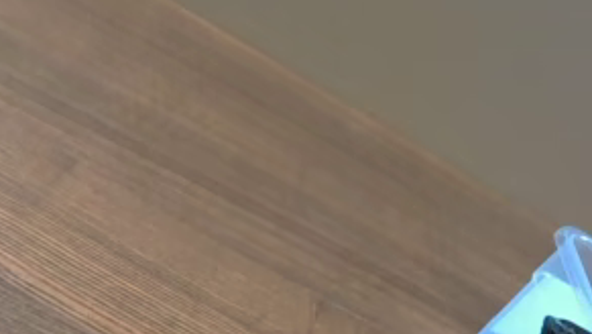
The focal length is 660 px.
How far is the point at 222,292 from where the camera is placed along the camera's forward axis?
0.361 meters

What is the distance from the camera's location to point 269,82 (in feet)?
1.924

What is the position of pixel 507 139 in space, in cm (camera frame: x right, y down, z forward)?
(19.7, -2.7, 65.0)

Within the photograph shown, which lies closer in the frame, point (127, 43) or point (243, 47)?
point (127, 43)

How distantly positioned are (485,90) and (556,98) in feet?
0.204

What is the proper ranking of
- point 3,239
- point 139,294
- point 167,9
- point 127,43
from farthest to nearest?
point 167,9 → point 127,43 → point 139,294 → point 3,239

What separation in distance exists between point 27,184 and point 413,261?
281mm

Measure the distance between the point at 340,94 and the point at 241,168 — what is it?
0.694 ft

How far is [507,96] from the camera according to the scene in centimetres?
62.8

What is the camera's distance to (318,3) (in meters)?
0.599

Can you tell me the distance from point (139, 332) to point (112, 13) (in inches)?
11.96

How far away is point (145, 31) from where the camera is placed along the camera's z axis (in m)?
0.529

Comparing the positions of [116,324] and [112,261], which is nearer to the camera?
[116,324]

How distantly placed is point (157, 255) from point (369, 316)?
0.464 ft

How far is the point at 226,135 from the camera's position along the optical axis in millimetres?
480

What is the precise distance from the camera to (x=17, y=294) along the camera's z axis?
28.7 centimetres

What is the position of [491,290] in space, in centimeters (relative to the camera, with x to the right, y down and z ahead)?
(14.5, 9.2, 52.6)

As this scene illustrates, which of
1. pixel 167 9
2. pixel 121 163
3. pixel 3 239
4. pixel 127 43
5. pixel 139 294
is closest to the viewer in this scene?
pixel 3 239

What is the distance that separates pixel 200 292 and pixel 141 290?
0.114ft

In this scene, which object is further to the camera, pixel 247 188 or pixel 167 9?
pixel 167 9

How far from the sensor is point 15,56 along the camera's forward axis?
0.410 meters

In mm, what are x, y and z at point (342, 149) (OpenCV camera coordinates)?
(37, -15, 564)

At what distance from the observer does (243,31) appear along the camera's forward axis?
0.620 meters
